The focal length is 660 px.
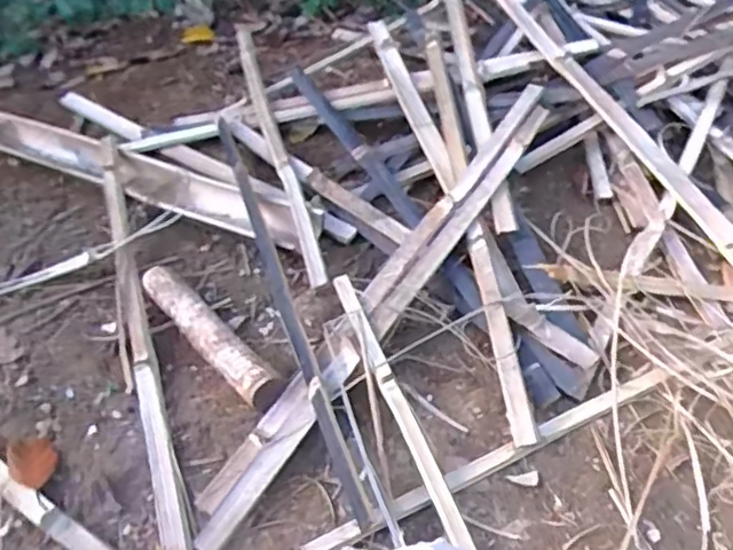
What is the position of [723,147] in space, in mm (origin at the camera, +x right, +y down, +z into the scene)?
(624, -223, 1157)

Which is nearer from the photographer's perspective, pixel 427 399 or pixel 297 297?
pixel 427 399

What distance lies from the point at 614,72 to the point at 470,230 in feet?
1.466

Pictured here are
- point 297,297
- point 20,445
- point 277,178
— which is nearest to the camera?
point 20,445

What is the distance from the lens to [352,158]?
4.156 ft

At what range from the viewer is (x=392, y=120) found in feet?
4.359

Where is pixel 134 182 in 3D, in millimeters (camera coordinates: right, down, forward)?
(-455, -181, 1298)

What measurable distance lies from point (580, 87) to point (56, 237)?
1.013 meters

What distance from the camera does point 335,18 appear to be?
6.227 ft

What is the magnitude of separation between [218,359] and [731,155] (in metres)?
0.927

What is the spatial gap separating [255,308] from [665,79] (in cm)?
83.5

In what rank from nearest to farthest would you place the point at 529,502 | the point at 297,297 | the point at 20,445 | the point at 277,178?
the point at 529,502 < the point at 20,445 < the point at 297,297 < the point at 277,178

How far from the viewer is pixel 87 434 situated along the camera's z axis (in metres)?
0.923

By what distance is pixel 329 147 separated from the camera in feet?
4.419

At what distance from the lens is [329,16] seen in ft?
6.176

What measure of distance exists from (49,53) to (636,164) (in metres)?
1.763

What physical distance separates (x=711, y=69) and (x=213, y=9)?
5.087 ft

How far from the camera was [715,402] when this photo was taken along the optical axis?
860 millimetres

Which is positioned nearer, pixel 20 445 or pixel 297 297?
pixel 20 445

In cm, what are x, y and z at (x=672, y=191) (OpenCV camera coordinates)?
(49.7, -13.5, 107.4)

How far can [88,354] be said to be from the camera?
1026 mm

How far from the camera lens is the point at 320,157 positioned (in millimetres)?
1358

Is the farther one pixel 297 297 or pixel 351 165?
pixel 351 165
